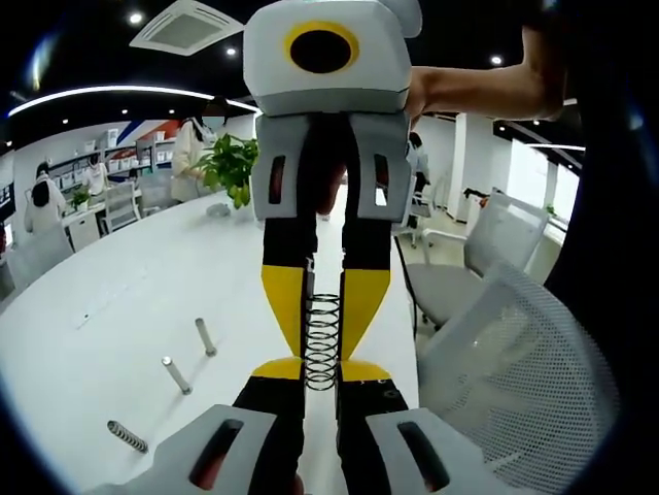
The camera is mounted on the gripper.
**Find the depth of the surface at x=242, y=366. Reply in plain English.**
Looking through the camera, the surface at x=242, y=366 is about 234 mm away.

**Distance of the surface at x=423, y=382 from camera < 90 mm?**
no

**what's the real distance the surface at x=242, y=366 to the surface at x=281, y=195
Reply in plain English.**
The surface at x=281, y=195 lies at a distance from the surface at x=242, y=366 of about 229 mm.

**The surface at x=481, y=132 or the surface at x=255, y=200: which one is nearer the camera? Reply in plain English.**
In the depth comparison of the surface at x=481, y=132 and the surface at x=255, y=200, the closer one is the surface at x=255, y=200.

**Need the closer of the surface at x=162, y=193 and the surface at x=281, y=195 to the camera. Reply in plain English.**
Between the surface at x=162, y=193 and the surface at x=281, y=195, the one more in the foreground is the surface at x=281, y=195.

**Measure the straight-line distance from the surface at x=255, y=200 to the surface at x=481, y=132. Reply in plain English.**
The straight-line distance between the surface at x=255, y=200 and the surface at x=481, y=132 is 5260 mm.

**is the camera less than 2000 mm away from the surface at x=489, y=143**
no

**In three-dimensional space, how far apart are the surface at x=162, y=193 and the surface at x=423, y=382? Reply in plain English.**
The surface at x=162, y=193 and the surface at x=423, y=382 sit about 2931 mm from each other.

